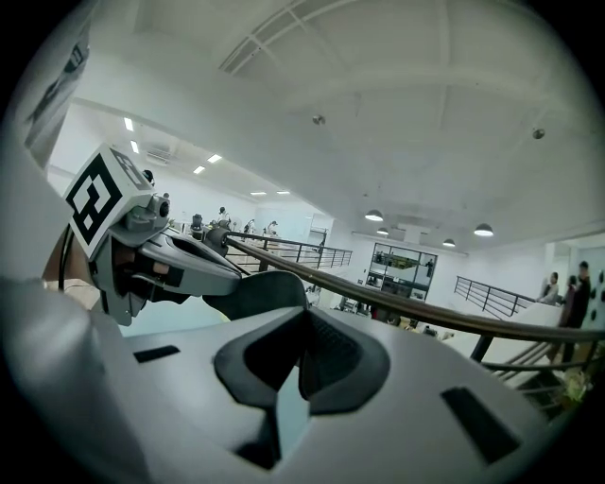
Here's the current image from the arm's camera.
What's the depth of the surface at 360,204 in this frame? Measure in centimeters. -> approximately 505.9 cm
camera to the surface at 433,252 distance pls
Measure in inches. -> approximately 184.3 in
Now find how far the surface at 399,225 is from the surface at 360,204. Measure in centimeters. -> approximately 187.4 cm
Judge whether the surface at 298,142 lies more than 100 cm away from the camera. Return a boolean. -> true
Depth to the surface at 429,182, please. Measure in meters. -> approximately 2.867 m
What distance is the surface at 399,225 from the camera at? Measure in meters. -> approximately 5.149 m
